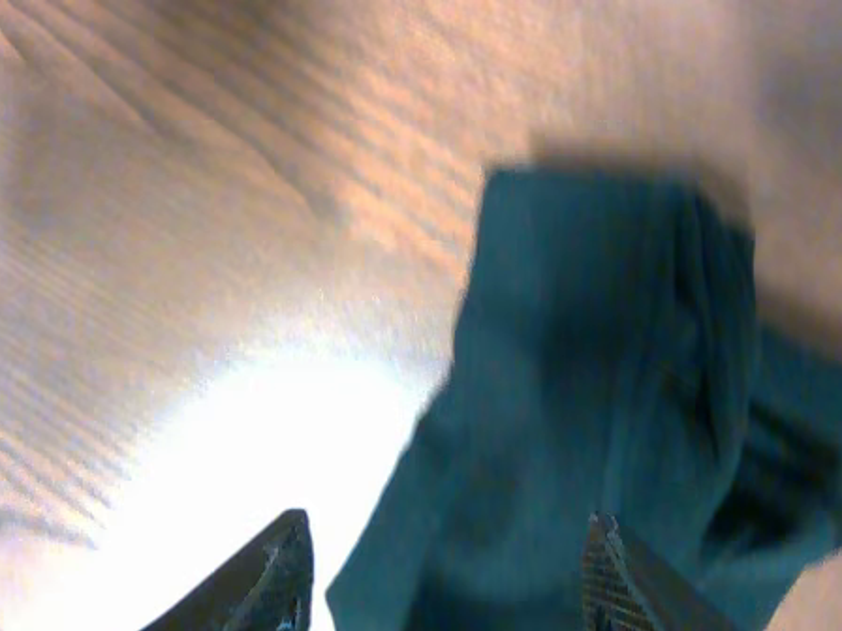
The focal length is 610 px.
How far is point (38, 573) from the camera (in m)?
0.284
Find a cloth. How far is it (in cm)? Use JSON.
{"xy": [632, 406], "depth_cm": 25.0}
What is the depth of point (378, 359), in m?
0.275
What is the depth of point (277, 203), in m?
0.282
